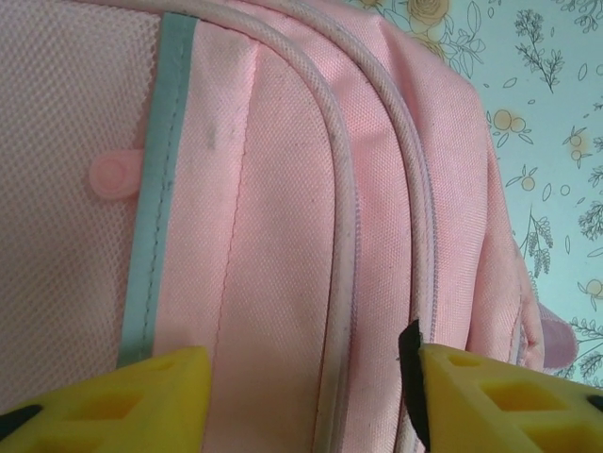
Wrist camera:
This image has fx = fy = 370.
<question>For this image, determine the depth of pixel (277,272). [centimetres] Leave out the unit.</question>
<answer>9.9</answer>
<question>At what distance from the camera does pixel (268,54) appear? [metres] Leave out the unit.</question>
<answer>0.101</answer>
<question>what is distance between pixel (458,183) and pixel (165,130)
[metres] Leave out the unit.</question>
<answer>0.096</answer>
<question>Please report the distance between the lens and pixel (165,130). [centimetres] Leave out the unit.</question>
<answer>9.2</answer>
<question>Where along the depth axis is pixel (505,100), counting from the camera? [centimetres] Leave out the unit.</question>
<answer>22.8</answer>
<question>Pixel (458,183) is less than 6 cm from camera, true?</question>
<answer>No.</answer>
